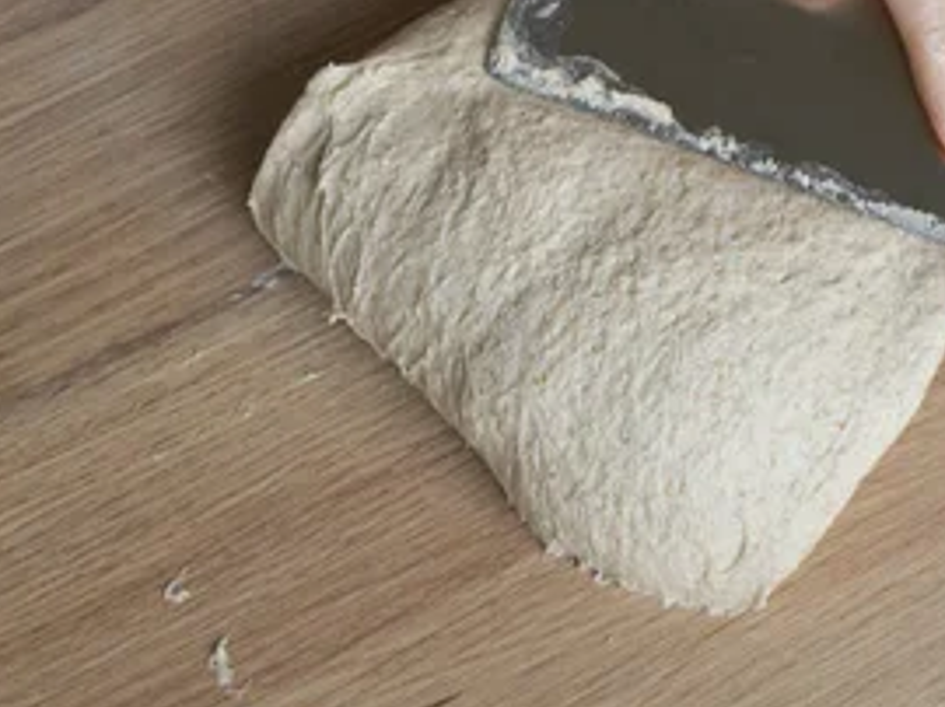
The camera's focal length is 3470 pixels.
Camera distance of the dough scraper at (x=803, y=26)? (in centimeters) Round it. 81 cm.
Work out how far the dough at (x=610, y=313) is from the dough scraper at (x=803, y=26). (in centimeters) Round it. 8 cm.
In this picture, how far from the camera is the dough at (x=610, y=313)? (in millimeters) 804 mm.
